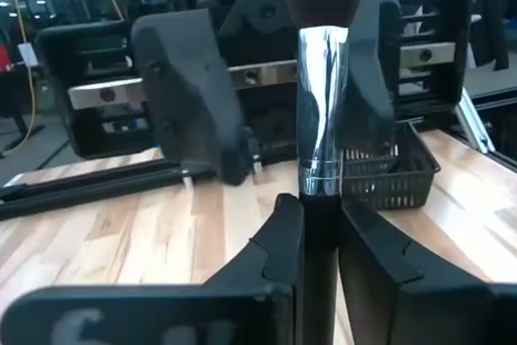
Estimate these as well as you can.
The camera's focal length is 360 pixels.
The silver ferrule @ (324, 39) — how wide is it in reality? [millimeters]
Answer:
12
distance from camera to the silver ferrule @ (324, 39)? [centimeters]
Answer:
9.1
